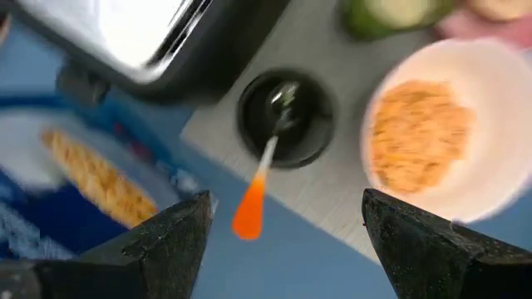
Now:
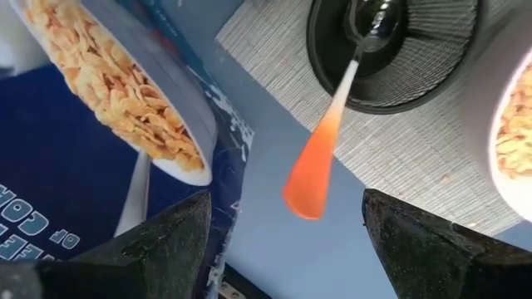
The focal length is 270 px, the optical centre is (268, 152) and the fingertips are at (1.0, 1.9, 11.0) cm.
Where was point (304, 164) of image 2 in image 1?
[245, 205]
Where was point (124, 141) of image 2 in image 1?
[117, 223]
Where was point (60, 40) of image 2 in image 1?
[73, 166]
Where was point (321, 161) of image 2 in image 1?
[256, 200]
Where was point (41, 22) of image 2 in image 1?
[62, 159]
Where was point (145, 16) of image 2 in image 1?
[124, 133]
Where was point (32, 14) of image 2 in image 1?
[58, 156]
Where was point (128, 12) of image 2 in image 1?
[111, 135]
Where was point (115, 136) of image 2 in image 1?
[111, 221]
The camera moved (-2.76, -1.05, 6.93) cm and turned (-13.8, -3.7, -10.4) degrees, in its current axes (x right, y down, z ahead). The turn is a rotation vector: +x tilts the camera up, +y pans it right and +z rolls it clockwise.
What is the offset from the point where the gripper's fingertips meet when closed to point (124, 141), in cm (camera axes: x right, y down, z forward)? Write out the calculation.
Match in image 1: (117, 223)
Lens distortion: small
With the camera's turn undone = (117, 223) rotated by (13.8, 3.7, 10.4) degrees = (138, 130)
Parallax in x = 138 - 124 = 14 px
Pixels from centre = 138 - 268 = -130 px
Depth = (focal length * move right - pixels from centre * move ahead) / parallax = (270 * (-2.76) - (-130) * 6.93) / 14 = (-745.2 - (-900.9)) / 14 = 155.7 / 14 = 11.1 cm
Right of the camera = (x - centre x) * depth / focal length = (124 - 268) * 11.1 / 270 = -5.9 cm
Down from the camera = (y - centre y) * depth / focal length = (141 - 152) * 11.1 / 270 = -0.5 cm
From the fingertips = (right, down, depth) - fingertips = (-5.9, -0.5, 11.1) - (1.0, 1.9, 11.0) = (-6.9, -2.4, 0.1) cm
Would the fingertips close on that exact spot? no
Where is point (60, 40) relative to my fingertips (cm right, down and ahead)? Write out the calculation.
Match in image 1: (73, 166)
Lens distortion: small
With the camera's turn undone = (73, 166) rotated by (13.8, 3.7, 10.4) degrees = (99, 68)
Parallax in x = 99 - 60 = 39 px
Pixels from centre = 99 - 268 = -169 px
Depth = (focal length * move right - pixels from centre * move ahead) / parallax = (270 * (-2.76) - (-169) * 6.93) / 39 = (-745.2 - (-1171.17)) / 39 = 425.97 / 39 = 10.9 cm
Right of the camera = (x - centre x) * depth / focal length = (60 - 268) * 10.9 / 270 = -8.4 cm
Down from the camera = (y - centre y) * depth / focal length = (40 - 152) * 10.9 / 270 = -4.5 cm
From the fingertips = (right, down, depth) - fingertips = (-8.4, -4.5, 10.9) - (1.0, 1.9, 11.0) = (-9.4, -6.4, -0.1) cm
Would the fingertips close on that exact spot? no
